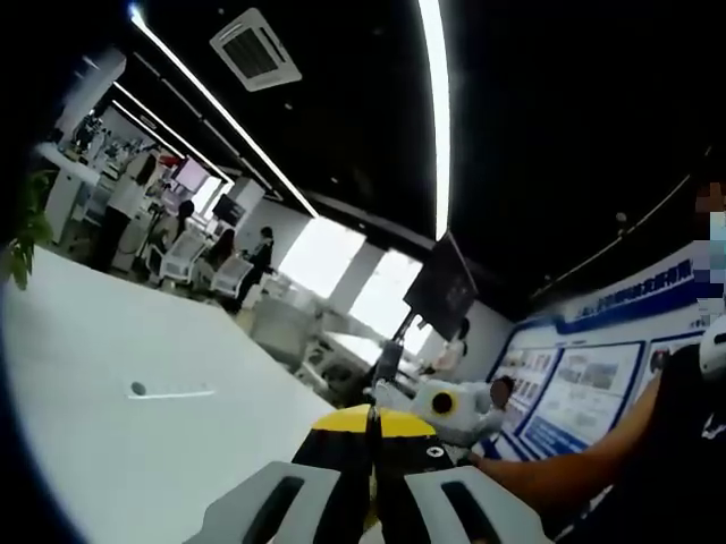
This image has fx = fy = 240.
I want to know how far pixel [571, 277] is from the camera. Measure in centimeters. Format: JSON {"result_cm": 258.3}
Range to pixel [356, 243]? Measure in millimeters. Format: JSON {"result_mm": 5301}
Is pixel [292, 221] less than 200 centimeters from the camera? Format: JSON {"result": false}
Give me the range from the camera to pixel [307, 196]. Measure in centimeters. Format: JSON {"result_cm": 477.7}
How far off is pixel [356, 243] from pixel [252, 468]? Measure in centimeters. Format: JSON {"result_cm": 518.8}
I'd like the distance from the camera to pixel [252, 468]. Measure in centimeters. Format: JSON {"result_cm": 35.4}
